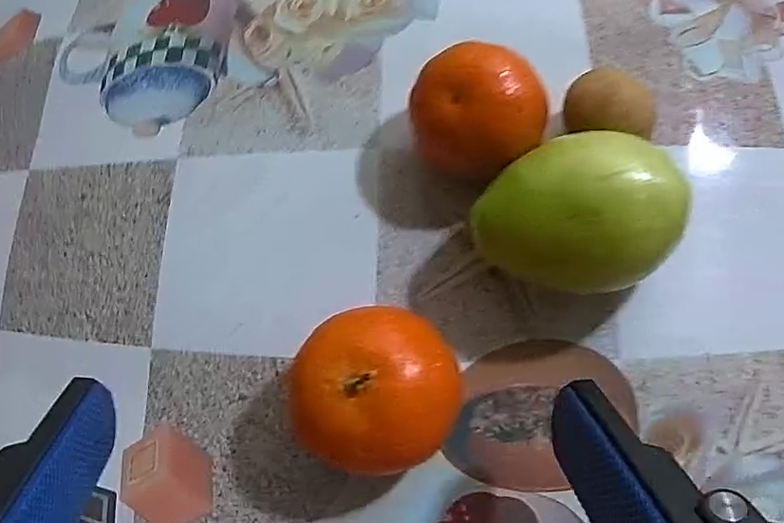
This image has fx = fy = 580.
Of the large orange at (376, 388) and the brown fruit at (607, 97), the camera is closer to the large orange.
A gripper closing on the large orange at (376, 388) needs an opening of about 38 mm.
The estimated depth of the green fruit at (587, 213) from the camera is 118 mm.
